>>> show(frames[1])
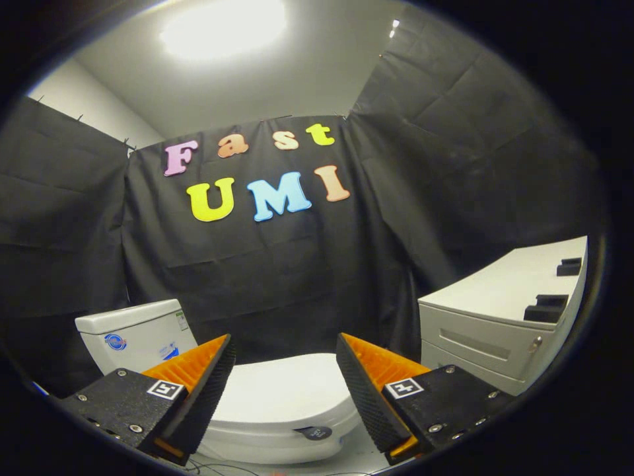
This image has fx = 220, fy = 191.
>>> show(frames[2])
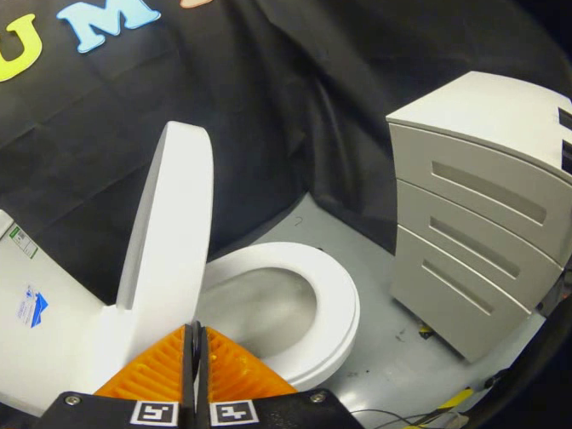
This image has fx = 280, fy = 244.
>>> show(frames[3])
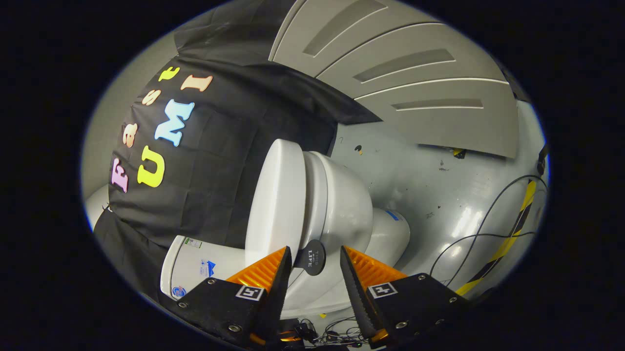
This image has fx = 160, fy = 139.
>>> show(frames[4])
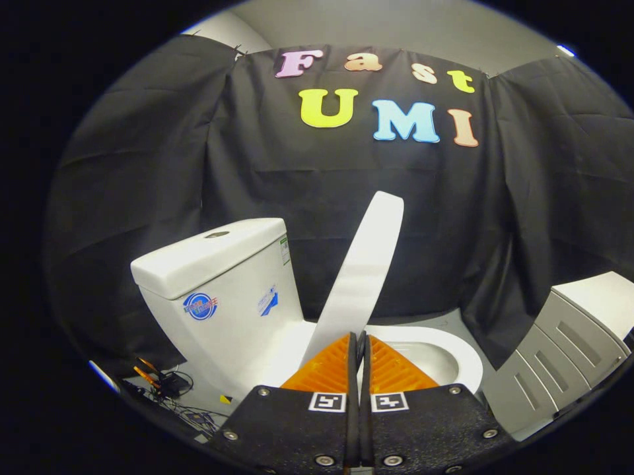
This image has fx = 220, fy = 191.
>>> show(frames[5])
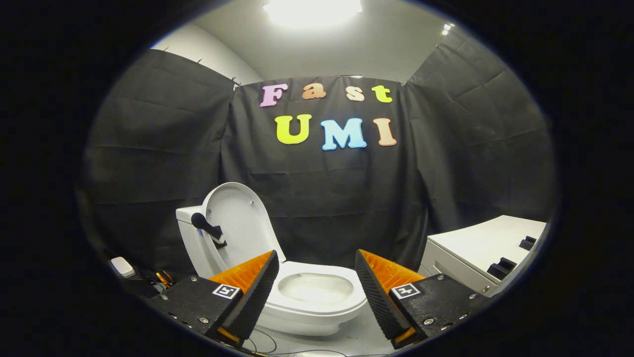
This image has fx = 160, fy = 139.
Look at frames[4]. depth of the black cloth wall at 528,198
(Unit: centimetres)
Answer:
70
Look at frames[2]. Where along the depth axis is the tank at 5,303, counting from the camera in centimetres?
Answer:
22
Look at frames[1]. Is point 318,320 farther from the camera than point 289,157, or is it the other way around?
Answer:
point 289,157
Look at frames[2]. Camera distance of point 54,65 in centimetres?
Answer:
62
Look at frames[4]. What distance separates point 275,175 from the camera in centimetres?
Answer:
110
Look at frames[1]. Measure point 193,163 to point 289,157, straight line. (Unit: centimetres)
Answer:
72
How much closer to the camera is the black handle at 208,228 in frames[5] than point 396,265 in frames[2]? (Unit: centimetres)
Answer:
34
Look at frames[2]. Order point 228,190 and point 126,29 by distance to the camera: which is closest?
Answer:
point 126,29
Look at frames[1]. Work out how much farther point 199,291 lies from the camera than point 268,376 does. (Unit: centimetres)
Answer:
63
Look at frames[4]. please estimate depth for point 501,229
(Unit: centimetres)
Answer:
93
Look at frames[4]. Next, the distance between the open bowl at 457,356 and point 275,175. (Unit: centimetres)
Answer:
115
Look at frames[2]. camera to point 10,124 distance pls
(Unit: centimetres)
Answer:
59
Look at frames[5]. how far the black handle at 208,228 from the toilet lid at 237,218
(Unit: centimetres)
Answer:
20
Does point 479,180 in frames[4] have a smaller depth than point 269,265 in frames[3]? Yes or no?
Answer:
No.
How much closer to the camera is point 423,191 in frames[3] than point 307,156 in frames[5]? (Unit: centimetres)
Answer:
83
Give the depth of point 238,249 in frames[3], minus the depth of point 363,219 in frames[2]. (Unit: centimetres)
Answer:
-74
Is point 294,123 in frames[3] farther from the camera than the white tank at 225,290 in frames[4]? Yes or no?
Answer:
Yes.
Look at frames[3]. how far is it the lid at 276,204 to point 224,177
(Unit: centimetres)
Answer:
102
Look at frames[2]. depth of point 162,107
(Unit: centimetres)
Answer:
94
